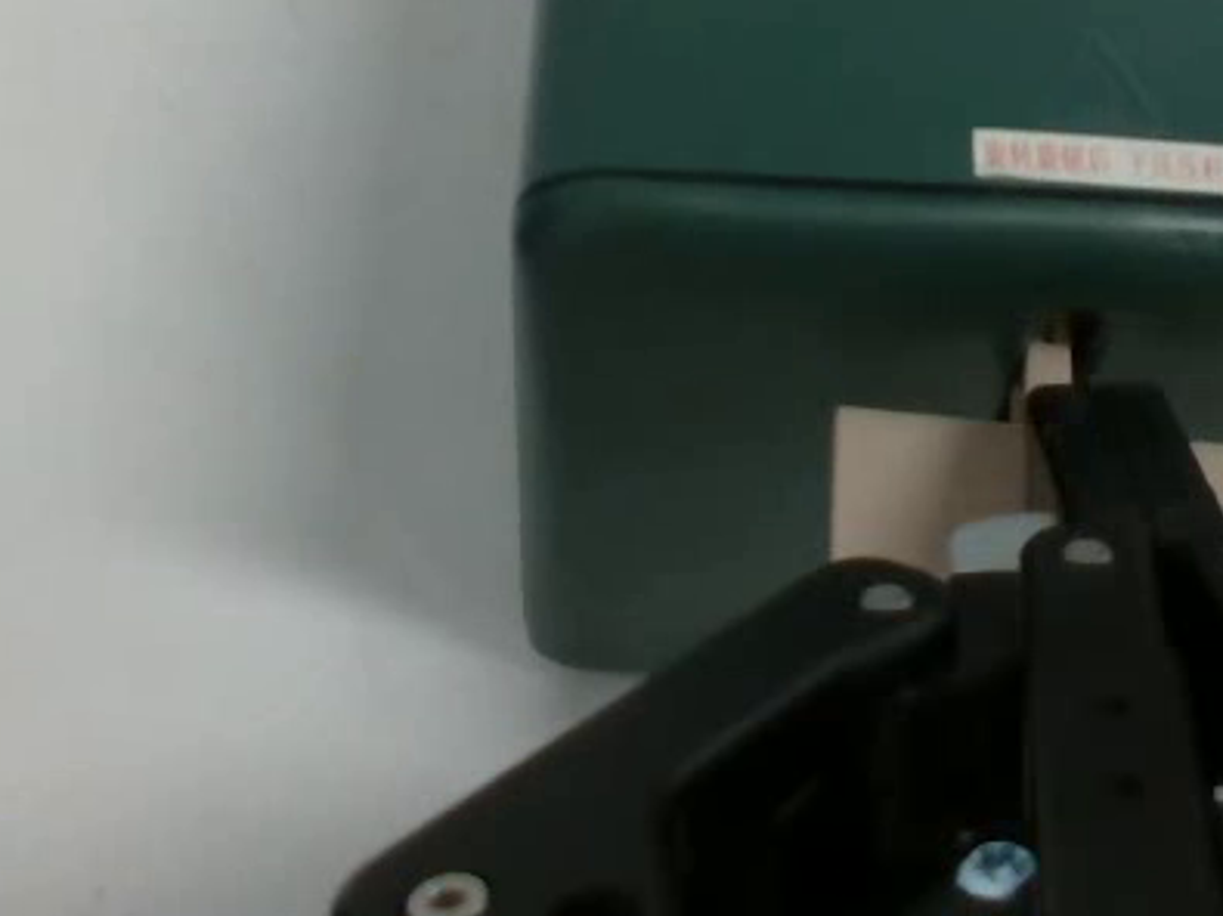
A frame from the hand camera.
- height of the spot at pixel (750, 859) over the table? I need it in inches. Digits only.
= 8
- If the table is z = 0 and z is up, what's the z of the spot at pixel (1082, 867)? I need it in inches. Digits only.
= 9
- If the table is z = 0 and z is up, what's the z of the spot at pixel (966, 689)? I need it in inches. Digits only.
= 8
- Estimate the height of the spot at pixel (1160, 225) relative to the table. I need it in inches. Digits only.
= 6
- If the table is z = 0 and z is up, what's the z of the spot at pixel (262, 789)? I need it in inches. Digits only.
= 0
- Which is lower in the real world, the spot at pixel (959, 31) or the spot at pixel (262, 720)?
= spot at pixel (262, 720)
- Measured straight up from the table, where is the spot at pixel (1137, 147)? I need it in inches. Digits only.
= 6
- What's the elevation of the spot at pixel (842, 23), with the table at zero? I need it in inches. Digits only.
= 6
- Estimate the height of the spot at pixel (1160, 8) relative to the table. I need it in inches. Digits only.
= 6
